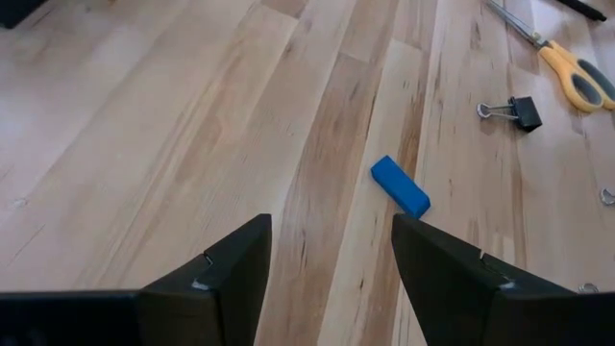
Please give the three-axis offset from the jaws to the black binder clip @ (522, 107). Report lengths in cm. Answer: right: 19.4 cm, up: 1.6 cm, forward: 20.6 cm
How far forward of the tool tip is the small blue eraser @ (408, 196), along the tool axis? Report lengths in cm. Answer: approximately 11.6 cm
With depth held fixed, what translation aligns the gripper with the yellow-handled scissors @ (588, 86)? Report lengths in cm. Answer: right: 30.4 cm, up: 3.1 cm
Determine the left-right offset of the small blue eraser @ (408, 196) from the fingertips. Report lengths in cm. Answer: right: 6.3 cm
Distance the end effector must still advance to come level with the yellow-handled scissors @ (588, 86)? Report lengths in cm. Answer: approximately 26.6 cm
